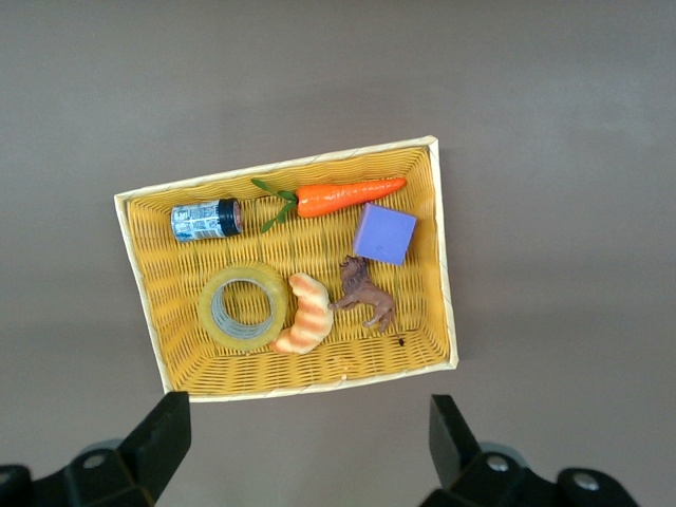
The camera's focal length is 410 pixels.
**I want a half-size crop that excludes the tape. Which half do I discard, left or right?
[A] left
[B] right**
A

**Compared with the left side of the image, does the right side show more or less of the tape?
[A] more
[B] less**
B

